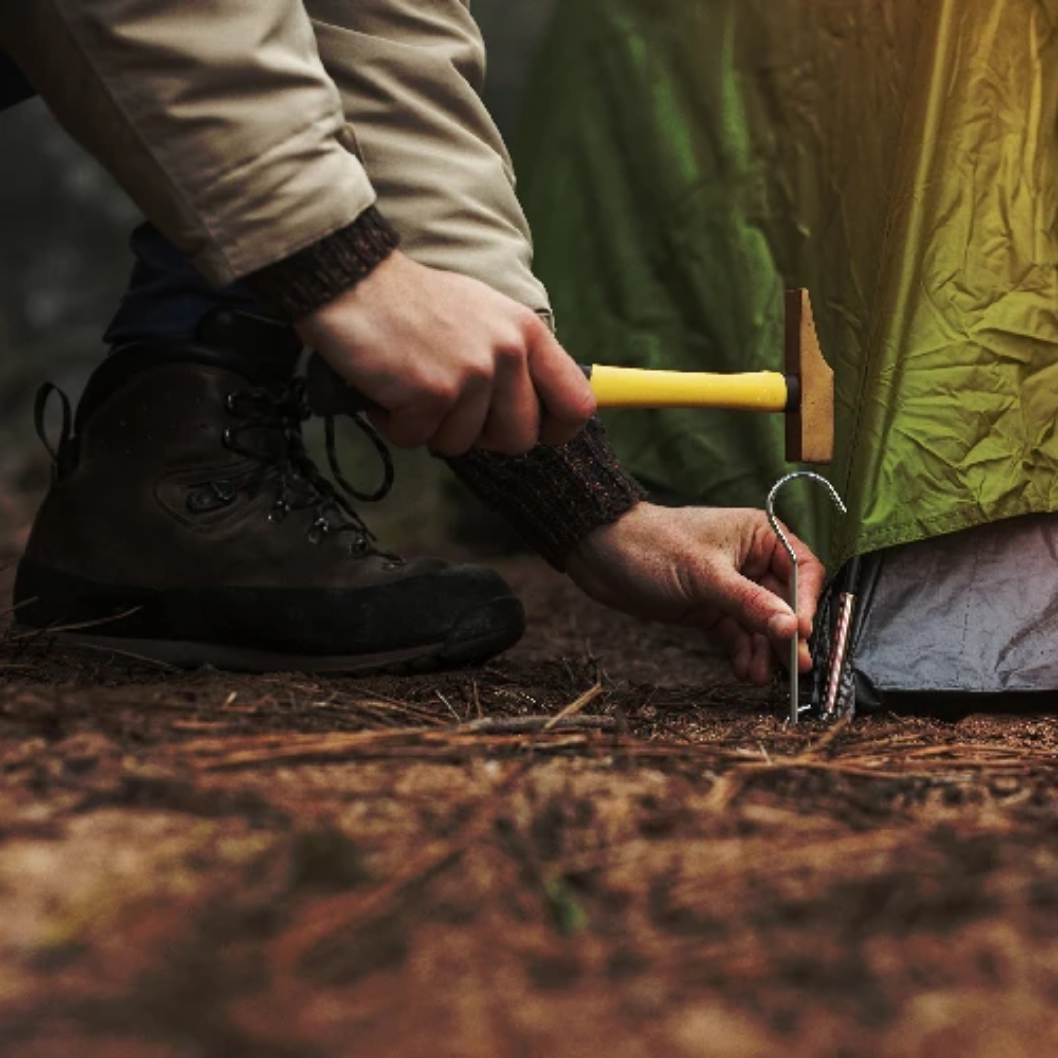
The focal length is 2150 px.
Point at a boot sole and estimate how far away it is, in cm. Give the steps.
Pixel: (267, 661)
Edge pixels: (34, 631), (521, 635)
Size in pixels = √((521 - 34)² + (635 - 631)²) = 487 px
True size ≈ 28.6 cm
Distance = focal length · true size / size in pixels = 2150 · 28.6 / 487 = 126.3 cm
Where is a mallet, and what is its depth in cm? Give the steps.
Pixel: (695, 388)
Edge pixels: (309, 392), (830, 388)
Size in pixels = √((830 - 309)² + (392 - 388)²) = 521 px
True size ≈ 29.9 cm
Distance = focal length · true size / size in pixels = 2150 · 29.9 / 521 = 123.4 cm
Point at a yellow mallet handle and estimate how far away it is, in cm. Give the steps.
Pixel: (690, 390)
Edge pixels: (593, 386), (796, 394)
Size in pixels = √((796 - 593)² + (394 - 386)²) = 203 px
True size ≈ 11.6 cm
Distance = focal length · true size / size in pixels = 2150 · 11.6 / 203 = 122.9 cm
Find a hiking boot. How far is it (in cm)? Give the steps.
Pixel: (231, 525)
Edge pixels: (37, 424), (498, 652)
Size in pixels = √((498 - 37)² + (652 - 424)²) = 514 px
True size ≈ 30.2 cm
Distance = focal length · true size / size in pixels = 2150 · 30.2 / 514 = 126.3 cm
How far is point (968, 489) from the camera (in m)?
1.286
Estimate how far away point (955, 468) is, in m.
1.290
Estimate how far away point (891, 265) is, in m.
1.325
